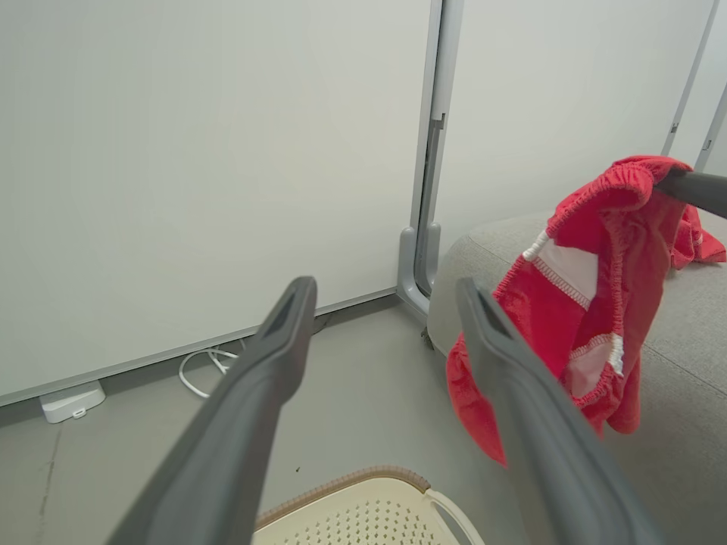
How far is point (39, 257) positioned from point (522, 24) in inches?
39.30

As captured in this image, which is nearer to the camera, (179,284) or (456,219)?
(179,284)

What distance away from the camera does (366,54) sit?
2.149 feet

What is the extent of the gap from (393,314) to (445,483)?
0.458 m

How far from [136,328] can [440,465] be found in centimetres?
58.0

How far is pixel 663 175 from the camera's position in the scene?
194 mm

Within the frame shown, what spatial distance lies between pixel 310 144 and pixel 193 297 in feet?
1.170

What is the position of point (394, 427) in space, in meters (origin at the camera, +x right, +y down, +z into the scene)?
(0.057, 0.283, 0.681)

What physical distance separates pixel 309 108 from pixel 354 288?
1.352 ft

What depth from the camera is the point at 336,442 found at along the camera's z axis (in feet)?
2.149

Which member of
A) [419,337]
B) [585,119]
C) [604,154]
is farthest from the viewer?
[604,154]

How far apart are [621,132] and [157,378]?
1.447 meters

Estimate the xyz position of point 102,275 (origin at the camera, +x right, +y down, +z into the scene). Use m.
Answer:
(-0.419, 0.005, 0.628)

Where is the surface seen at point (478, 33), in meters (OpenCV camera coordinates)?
(0.239, -0.498, 0.729)

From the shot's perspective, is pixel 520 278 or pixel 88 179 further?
pixel 88 179

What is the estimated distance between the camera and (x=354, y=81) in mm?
668

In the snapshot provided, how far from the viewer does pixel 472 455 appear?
624 millimetres

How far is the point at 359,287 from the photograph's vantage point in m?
0.897

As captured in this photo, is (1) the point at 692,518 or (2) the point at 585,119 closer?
(1) the point at 692,518

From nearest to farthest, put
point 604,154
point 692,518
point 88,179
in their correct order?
point 692,518 → point 88,179 → point 604,154

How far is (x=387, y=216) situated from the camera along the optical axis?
0.839 metres

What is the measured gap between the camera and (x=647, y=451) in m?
0.350

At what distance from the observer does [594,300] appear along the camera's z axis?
23.3cm
